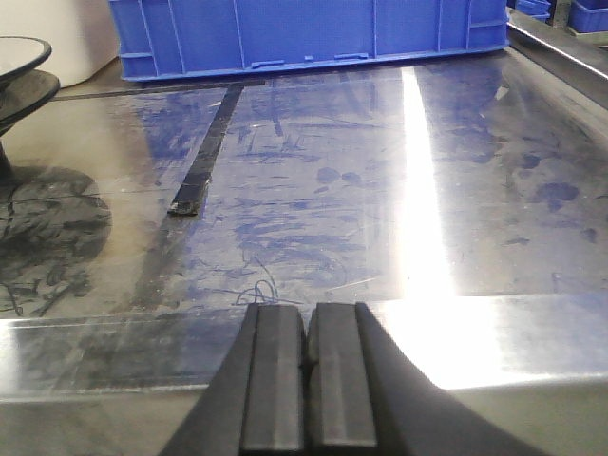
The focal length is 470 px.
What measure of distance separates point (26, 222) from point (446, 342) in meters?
0.257

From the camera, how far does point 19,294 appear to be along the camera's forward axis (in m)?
0.229

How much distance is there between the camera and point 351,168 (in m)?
0.314

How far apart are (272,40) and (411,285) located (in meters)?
0.366

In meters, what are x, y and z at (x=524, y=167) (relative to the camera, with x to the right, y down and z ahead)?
(0.141, -0.028, 0.298)

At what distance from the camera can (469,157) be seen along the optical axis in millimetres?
315

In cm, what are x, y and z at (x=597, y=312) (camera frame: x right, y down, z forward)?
(10.1, 3.4, 16.1)

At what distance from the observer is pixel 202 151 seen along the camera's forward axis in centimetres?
36.0

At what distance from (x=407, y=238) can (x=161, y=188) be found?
167 mm

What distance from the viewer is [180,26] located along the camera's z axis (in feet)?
1.604

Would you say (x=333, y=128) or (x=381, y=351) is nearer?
(x=381, y=351)

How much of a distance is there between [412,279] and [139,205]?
17.7 cm

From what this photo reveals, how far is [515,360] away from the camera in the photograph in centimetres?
14.6

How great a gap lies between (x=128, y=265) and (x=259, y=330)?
163mm

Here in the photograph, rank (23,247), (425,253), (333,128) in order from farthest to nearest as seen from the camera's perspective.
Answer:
(333,128) > (23,247) > (425,253)

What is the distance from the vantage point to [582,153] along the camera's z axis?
1.016 feet

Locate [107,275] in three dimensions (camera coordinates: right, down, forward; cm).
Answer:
(-9.7, 3.2, 23.7)

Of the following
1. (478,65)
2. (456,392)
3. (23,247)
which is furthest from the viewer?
(478,65)

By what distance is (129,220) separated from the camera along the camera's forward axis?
0.282 meters

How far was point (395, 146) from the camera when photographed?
0.338 metres

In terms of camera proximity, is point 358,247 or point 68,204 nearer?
point 358,247

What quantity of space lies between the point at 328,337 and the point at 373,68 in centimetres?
44.3

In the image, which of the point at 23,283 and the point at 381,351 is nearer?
the point at 381,351
